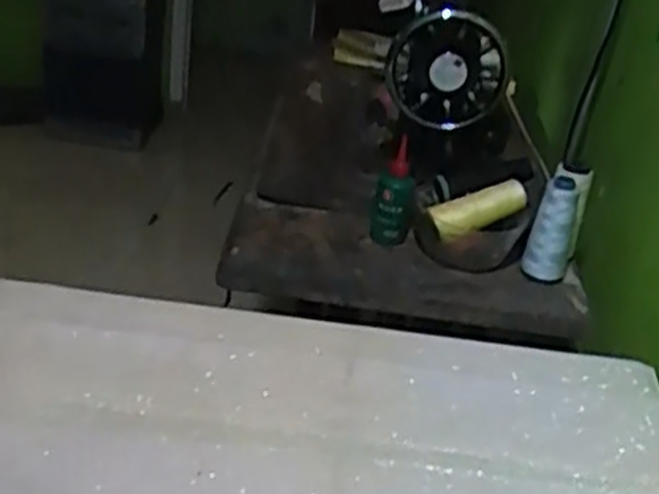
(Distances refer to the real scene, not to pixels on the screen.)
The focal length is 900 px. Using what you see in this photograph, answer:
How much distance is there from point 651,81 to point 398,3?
38.3 cm

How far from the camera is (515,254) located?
938 millimetres

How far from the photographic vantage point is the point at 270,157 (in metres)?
1.068

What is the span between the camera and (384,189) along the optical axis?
93.2cm

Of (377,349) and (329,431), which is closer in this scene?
(329,431)

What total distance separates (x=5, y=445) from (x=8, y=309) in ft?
0.549

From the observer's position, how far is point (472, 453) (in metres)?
0.696

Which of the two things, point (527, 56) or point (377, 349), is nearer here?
point (377, 349)

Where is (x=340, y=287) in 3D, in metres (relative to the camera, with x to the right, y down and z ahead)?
(0.011, 0.041, 0.918)

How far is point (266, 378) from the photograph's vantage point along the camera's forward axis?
2.450ft

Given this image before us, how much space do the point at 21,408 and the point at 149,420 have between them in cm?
9.7

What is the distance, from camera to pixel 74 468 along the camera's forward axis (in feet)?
2.099

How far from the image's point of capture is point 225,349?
2.513 feet

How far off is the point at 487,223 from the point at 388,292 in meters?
0.127

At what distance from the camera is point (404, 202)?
3.133 feet

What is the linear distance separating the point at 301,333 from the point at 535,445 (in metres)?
0.225

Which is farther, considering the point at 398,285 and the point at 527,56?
the point at 527,56

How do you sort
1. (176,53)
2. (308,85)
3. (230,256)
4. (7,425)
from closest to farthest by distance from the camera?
(7,425), (230,256), (308,85), (176,53)

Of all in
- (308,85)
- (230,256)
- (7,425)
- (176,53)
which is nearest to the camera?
(7,425)

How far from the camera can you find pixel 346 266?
3.139ft

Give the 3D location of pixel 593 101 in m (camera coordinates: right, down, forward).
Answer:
(0.318, -0.176, 1.077)

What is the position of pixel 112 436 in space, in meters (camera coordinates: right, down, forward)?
(-0.162, 0.142, 0.675)

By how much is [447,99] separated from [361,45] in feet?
1.658
